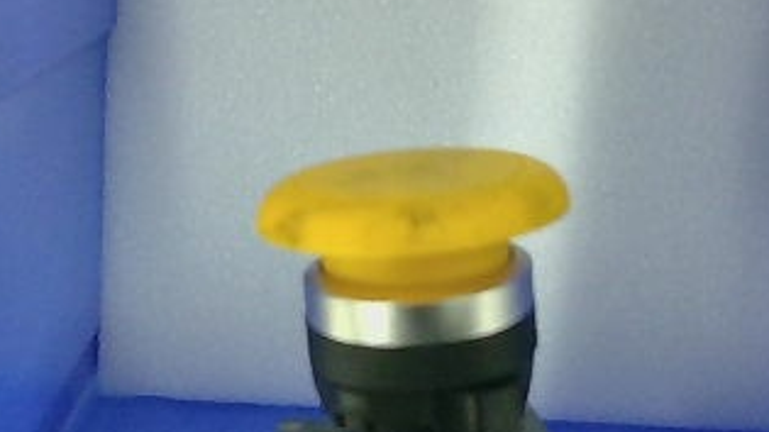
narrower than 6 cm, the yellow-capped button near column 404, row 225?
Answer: Yes.
